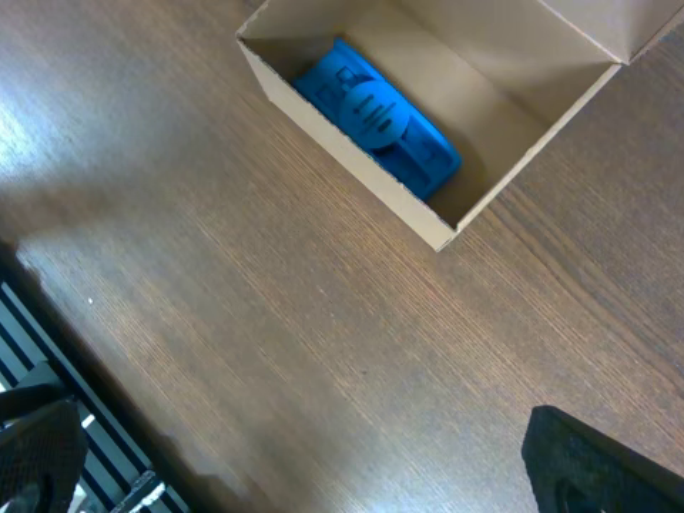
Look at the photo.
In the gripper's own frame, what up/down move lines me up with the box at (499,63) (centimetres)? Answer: Up: 5.9 centimetres
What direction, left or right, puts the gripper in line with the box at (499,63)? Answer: Right
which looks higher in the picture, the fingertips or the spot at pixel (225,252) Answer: The spot at pixel (225,252)
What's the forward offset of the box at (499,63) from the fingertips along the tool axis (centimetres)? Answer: Around 30.5 centimetres
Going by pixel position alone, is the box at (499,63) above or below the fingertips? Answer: Above
